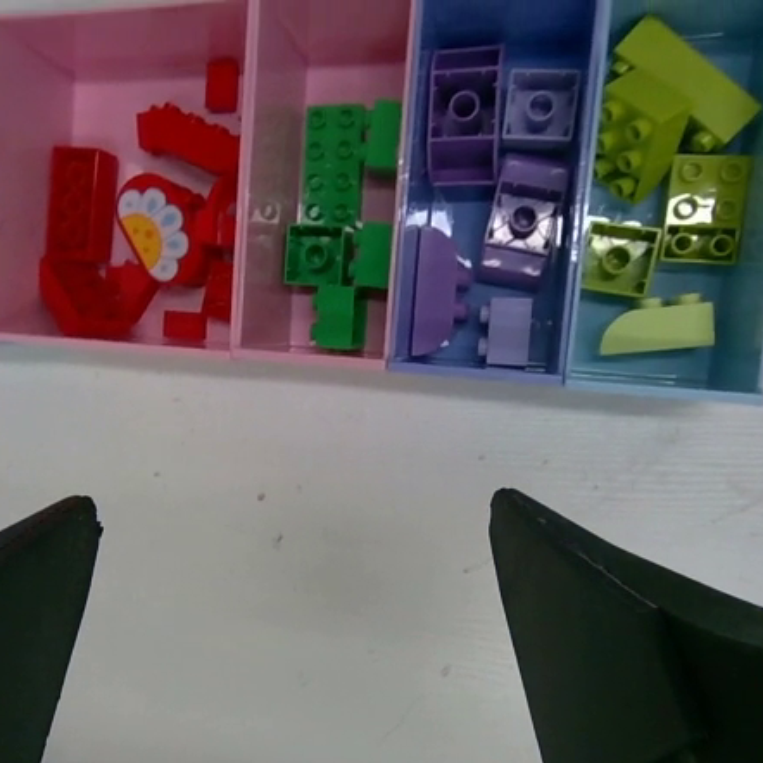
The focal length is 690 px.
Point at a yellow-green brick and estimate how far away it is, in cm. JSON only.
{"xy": [655, 50], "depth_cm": 30.1}
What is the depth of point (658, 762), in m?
0.076
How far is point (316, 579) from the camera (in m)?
0.400
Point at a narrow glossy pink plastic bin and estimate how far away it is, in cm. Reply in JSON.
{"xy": [73, 76], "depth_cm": 40.1}
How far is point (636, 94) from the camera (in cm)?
30.2
